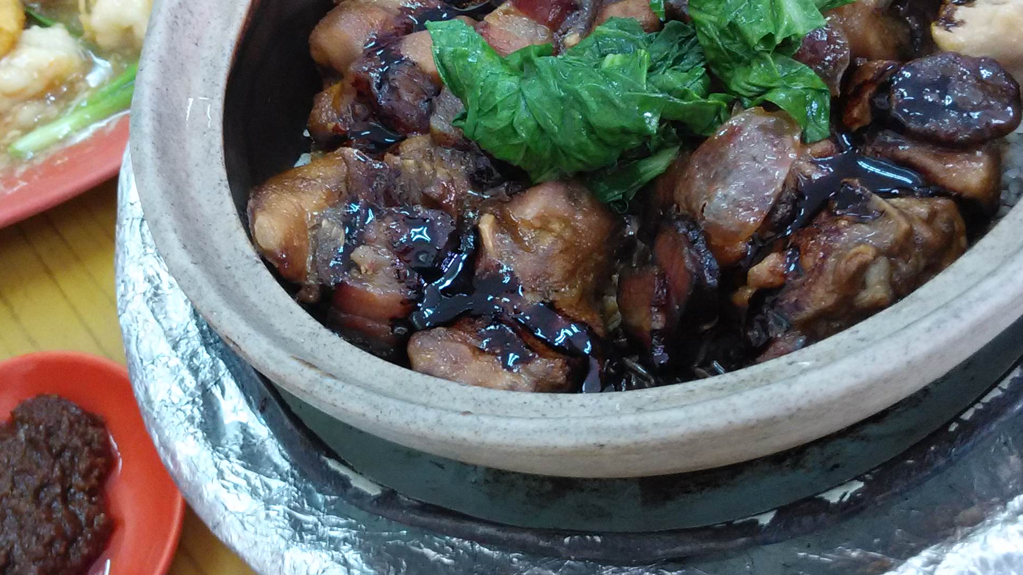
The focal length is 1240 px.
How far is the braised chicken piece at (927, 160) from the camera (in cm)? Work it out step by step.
Opposite edges: (869, 135), (1000, 190)
True size ~ 2.4 cm
Size in pixels = sqrt((1000 - 869)**2 + (190 - 135)**2) = 142 px
Distance = focal length * true size / size in pixels = 1240 * 2.4 / 142 = 21.0 cm
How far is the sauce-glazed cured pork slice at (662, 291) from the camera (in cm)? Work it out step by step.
Opposite edges: (703, 234), (626, 332)
True size ~ 2.2 cm
Size in pixels = sqrt((703 - 626)**2 + (332 - 234)**2) = 125 px
Distance = focal length * true size / size in pixels = 1240 * 2.2 / 125 = 21.8 cm
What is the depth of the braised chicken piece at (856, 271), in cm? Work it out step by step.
Opposite edges: (747, 335), (957, 206)
True size ~ 4.1 cm
Size in pixels = sqrt((957 - 747)**2 + (335 - 206)**2) = 246 px
Distance = focal length * true size / size in pixels = 1240 * 4.1 / 246 = 20.7 cm
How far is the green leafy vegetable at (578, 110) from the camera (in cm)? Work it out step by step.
Opposite edges: (460, 100), (729, 98)
True size ~ 4.9 cm
Size in pixels = sqrt((729 - 460)**2 + (100 - 98)**2) = 269 px
Distance = focal length * true size / size in pixels = 1240 * 4.9 / 269 = 22.6 cm
